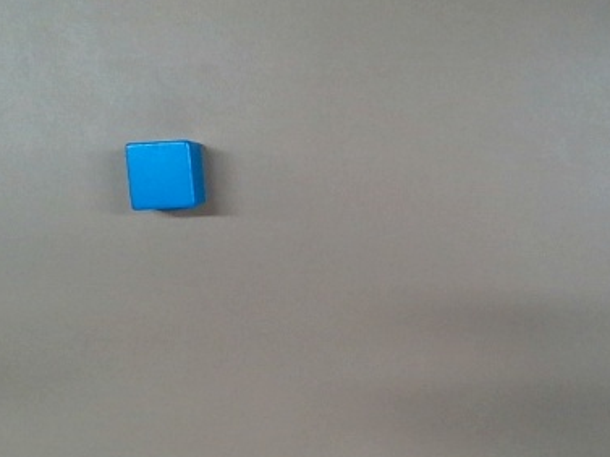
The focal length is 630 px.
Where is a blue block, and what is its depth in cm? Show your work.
Location: (164, 170)
Endpoints: (129, 177), (203, 174)
Size in the image = sqrt((203 - 129)^2 + (177 - 174)^2) = 74 px
True size ≈ 5.6 cm
Distance = focal length * true size / size in the image = 630 * 5.6 / 74 = 47.7 cm
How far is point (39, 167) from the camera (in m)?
0.516
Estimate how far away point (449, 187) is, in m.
0.527
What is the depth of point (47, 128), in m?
0.510
